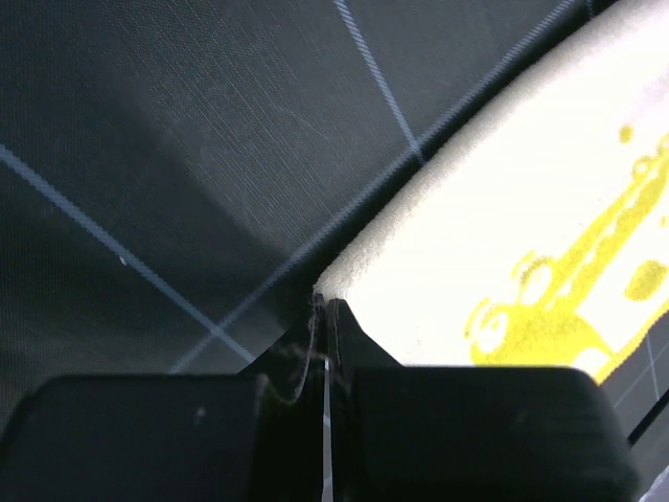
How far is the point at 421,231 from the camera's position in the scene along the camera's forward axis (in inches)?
6.48

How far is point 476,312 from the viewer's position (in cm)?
20.3

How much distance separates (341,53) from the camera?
5.39 inches

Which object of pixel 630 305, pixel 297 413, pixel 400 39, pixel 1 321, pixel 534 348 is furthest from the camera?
pixel 630 305

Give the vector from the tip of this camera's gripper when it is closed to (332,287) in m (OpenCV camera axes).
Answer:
(0.002, -0.005, 0.006)

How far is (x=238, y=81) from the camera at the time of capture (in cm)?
12.5

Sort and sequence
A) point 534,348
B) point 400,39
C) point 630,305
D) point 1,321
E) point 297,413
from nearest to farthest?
point 297,413
point 1,321
point 400,39
point 534,348
point 630,305

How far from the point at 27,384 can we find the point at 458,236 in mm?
164

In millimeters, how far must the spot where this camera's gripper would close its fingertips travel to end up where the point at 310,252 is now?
21

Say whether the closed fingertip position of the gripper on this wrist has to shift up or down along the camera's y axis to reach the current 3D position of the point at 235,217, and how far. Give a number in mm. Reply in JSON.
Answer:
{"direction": "up", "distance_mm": 30}

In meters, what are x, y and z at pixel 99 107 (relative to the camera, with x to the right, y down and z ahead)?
(-0.064, -0.040, 0.111)

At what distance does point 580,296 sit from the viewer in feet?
0.807

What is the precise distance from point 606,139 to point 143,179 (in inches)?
8.27

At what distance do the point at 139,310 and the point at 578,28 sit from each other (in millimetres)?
217

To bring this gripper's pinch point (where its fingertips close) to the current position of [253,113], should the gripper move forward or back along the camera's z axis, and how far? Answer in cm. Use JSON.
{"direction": "back", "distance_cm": 1.9}

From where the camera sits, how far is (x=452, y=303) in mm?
192

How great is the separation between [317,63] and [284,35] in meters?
0.013

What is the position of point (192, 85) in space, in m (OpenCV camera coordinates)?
(-0.042, -0.049, 0.120)

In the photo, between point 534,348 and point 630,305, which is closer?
point 534,348

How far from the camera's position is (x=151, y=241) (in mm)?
128

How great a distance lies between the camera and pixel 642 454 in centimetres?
42.1

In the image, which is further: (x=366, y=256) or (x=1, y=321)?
(x=366, y=256)

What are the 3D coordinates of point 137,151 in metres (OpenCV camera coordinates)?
(-0.058, -0.030, 0.118)

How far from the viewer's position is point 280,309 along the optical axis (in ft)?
0.520

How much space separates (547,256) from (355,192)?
12.2 centimetres
